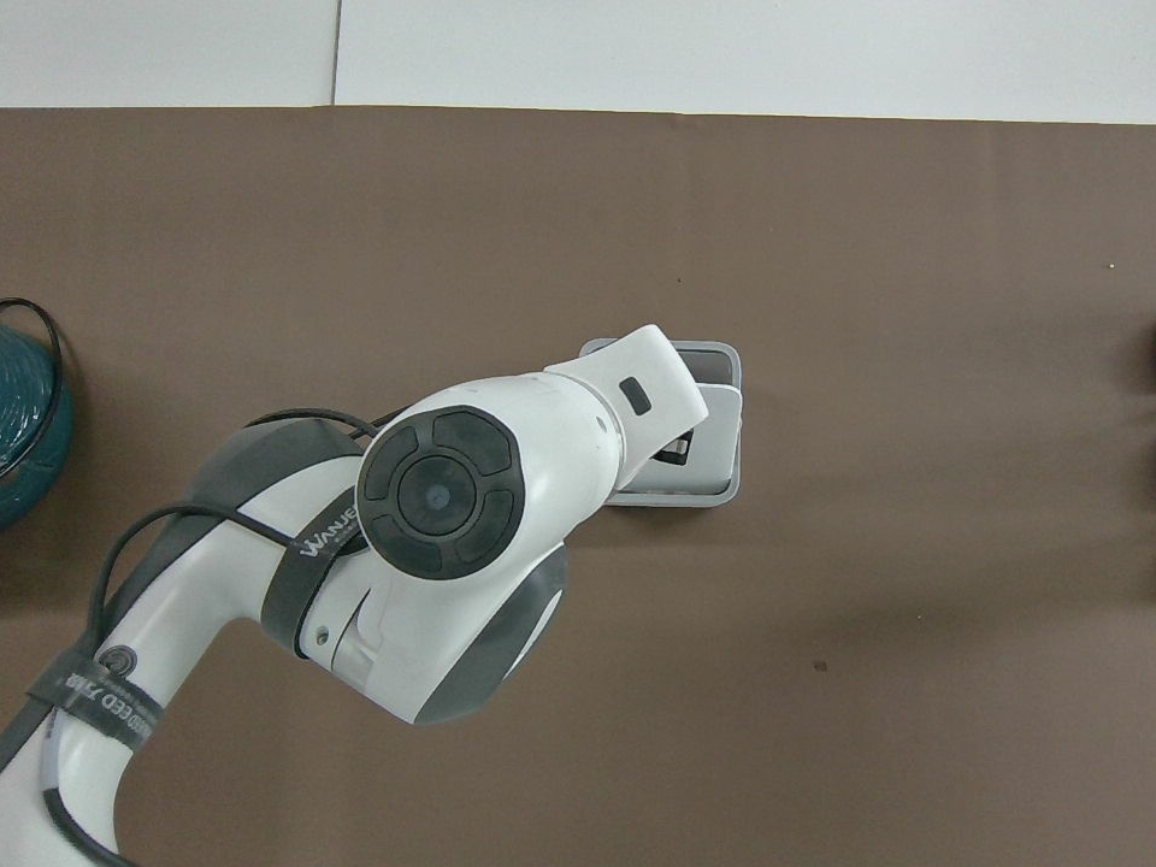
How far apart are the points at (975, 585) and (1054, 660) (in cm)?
10.9
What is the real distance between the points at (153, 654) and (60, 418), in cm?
63.8
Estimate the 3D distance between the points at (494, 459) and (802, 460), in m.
0.585
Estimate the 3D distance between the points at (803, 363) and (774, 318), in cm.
5.8
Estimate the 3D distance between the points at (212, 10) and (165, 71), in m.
0.090
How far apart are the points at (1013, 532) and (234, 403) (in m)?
0.837
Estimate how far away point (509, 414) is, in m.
0.349
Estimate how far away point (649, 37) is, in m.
0.948
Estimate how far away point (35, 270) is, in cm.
89.8
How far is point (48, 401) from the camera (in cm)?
83.9
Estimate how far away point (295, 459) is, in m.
0.400
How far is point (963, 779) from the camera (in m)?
0.834
